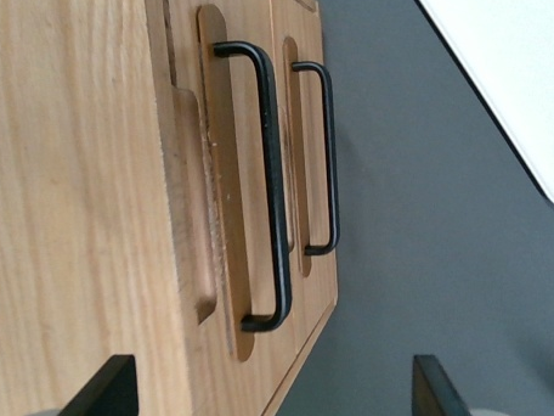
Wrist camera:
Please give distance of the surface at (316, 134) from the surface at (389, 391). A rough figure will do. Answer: Just about 33 cm.
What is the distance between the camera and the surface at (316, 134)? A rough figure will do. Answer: About 45 cm from the camera.
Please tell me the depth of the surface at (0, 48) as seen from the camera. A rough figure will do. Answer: The surface at (0, 48) sits about 24 cm away.
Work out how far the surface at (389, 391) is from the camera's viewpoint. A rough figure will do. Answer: It's roughly 57 cm from the lens.
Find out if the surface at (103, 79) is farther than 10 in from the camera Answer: Nope.
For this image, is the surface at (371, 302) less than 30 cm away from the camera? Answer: Nope.
